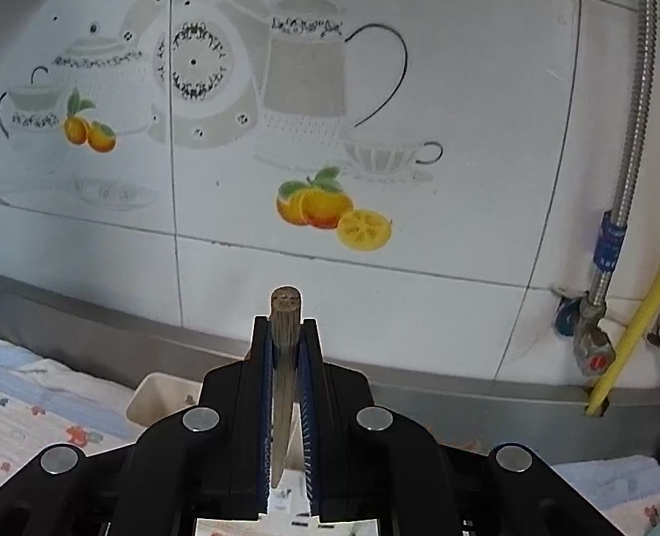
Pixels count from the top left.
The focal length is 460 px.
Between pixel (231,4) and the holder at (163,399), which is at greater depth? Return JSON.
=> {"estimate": "holder at (163,399)"}
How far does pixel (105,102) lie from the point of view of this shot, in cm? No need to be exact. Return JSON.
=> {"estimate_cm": 36}
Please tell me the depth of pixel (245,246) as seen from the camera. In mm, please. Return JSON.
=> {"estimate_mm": 409}
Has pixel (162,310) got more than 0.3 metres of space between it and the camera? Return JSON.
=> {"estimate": true}
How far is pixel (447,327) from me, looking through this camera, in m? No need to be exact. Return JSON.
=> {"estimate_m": 0.42}
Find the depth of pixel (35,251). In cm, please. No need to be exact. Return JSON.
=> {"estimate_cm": 46}
